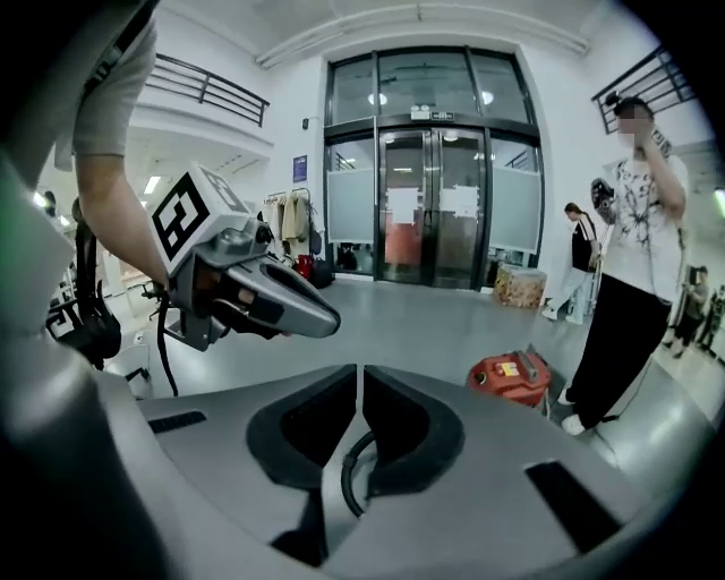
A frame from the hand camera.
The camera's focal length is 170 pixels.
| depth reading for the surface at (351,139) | 245 cm |
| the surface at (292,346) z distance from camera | 128 cm |
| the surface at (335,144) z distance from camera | 256 cm |
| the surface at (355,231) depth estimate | 292 cm |
